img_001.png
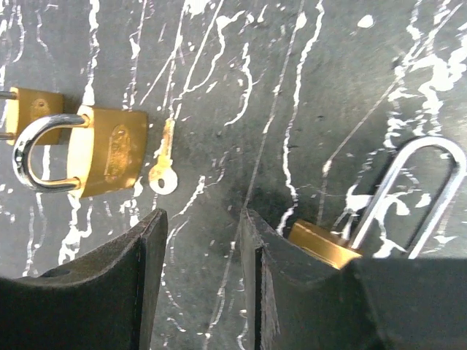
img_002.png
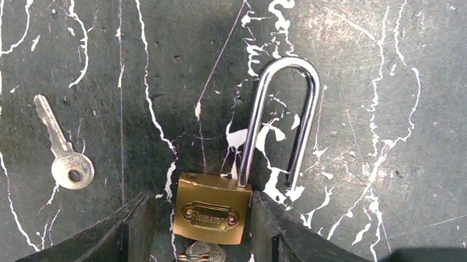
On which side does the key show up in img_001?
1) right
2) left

2

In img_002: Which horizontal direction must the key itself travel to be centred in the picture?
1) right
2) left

1

